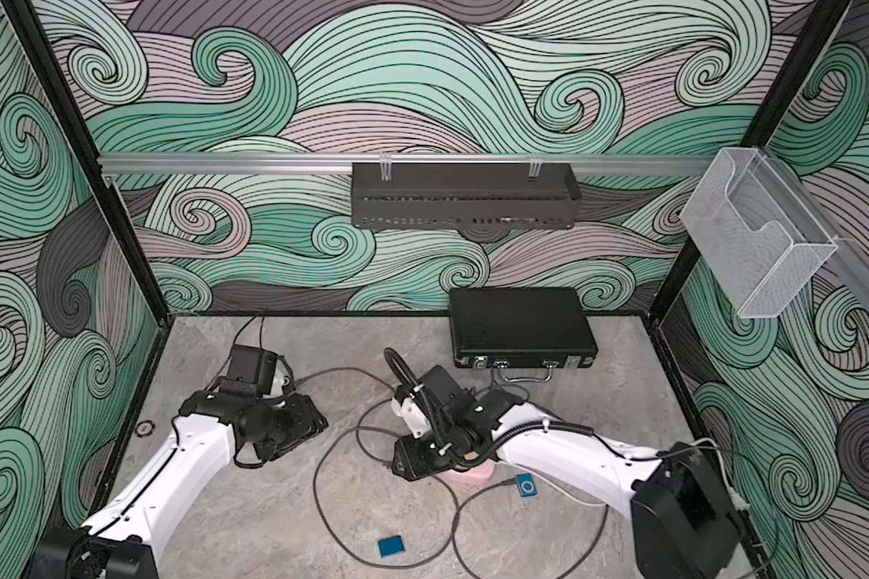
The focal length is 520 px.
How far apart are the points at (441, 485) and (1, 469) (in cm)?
69.9
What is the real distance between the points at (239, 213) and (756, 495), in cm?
113.5
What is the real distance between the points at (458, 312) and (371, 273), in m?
0.219
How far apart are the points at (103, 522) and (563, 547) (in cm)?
71.7
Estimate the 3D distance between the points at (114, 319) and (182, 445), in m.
0.660
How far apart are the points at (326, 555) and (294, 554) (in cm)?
5.4
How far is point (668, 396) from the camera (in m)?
1.090
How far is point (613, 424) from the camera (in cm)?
104.3
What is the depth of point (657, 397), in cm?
109.0
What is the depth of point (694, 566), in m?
0.467
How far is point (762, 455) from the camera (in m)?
0.941
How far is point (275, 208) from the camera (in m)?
1.064
